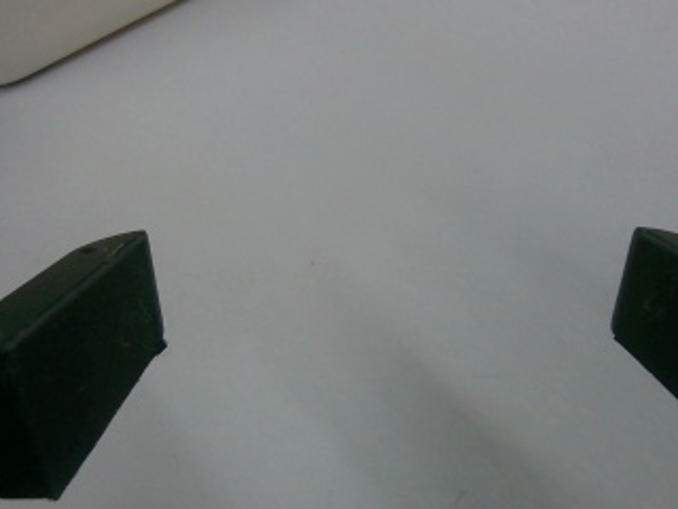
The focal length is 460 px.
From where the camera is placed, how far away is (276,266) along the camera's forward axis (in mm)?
196

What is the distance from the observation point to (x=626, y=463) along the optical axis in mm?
134

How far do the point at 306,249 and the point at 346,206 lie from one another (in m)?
0.03

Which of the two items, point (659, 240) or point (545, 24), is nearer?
point (659, 240)

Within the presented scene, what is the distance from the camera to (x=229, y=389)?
0.546ft

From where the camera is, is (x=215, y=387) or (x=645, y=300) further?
(x=215, y=387)

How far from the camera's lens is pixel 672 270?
7.5 cm

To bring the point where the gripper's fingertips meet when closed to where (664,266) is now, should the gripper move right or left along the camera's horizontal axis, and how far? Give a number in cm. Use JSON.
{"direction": "right", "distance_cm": 4.3}

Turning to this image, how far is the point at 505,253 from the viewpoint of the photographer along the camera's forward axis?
0.18m

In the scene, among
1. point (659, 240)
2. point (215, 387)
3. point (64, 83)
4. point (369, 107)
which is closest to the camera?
point (659, 240)

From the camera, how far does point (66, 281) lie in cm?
7.0

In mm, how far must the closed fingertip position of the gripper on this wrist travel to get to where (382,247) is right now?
83

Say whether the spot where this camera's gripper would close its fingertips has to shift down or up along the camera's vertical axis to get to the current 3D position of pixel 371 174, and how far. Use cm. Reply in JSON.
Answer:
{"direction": "up", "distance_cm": 4.5}

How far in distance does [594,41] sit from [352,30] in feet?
0.49

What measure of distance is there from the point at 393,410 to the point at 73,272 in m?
0.11

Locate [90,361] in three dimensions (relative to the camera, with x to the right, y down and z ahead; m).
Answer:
(-0.037, 0.016, 0.069)

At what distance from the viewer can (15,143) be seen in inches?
10.92

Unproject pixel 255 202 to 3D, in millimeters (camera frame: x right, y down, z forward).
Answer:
(-40, -25, 221)

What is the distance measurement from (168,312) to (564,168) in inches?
7.28

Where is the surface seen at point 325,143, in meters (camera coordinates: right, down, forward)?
(-0.007, -0.058, 0.240)

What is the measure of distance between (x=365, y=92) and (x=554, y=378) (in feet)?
0.60

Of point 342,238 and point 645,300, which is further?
point 342,238

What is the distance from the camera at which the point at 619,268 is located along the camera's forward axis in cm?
17.3

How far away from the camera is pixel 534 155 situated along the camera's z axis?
21.4cm

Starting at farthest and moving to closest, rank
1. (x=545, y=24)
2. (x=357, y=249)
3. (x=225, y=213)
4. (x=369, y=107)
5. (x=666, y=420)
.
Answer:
(x=545, y=24), (x=369, y=107), (x=225, y=213), (x=357, y=249), (x=666, y=420)

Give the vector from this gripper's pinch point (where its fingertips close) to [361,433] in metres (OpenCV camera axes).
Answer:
(-0.005, 0.052, 0.038)

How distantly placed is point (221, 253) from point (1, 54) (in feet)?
0.73
